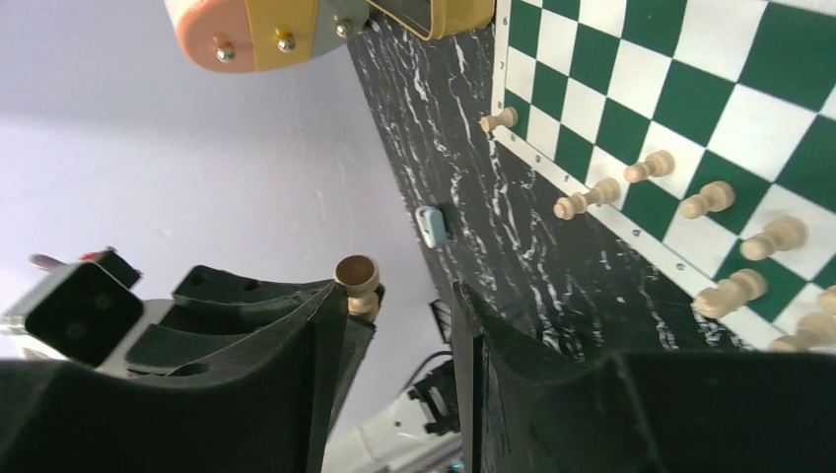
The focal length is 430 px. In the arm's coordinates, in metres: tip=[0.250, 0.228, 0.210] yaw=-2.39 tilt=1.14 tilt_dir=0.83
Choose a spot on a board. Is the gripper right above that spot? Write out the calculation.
Board: pixel (698, 78)
Spot straight below the gripper: (771, 137)
Gap right in the image ≈ -0.046 m
Gap up in the image ≈ 0.003 m
Image right, in the arm's axes = (cos(yaw), sin(yaw)) = (cos(-2.39), sin(-2.39)) = (-0.731, -0.683)
Image up, in the arm's axes = (-sin(yaw), cos(yaw)) = (0.683, -0.731)
Move = gap right * image right + gap up * image up = -0.046 * (-0.731, -0.683) + 0.003 * (0.683, -0.731) = (0.036, 0.029) m
Goal = tip + move = (0.250, 0.228) + (0.036, 0.029) = (0.286, 0.257) m
Length of the move = sqrt(0.036^2 + 0.029^2) = 0.046 m
Lined up (within 0.02 m)? 0.046 >= 0.02, so no
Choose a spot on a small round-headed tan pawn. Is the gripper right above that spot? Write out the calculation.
Small round-headed tan pawn: pixel (506, 118)
Spot straight below the gripper: (771, 137)
Gap right in the image ≈ -0.175 m
Gap up in the image ≈ -0.111 m, after correcting for the viewing angle (in raw pixels, the point is above the landing spot)
Image right, in the arm's axes = (cos(yaw), sin(yaw)) = (cos(-2.39), sin(-2.39)) = (-0.731, -0.683)
Image up, in the arm's axes = (-sin(yaw), cos(yaw)) = (0.683, -0.731)
Move = gap right * image right + gap up * image up = -0.175 * (-0.731, -0.683) + (-0.111) * (0.683, -0.731) = (0.052, 0.201) m
Goal = tip + move = (0.250, 0.228) + (0.052, 0.201) = (0.302, 0.429) m
Length of the move = sqrt(0.052^2 + 0.201^2) = 0.208 m
Lined up (within 0.02 m)? 0.208 >= 0.02, so no
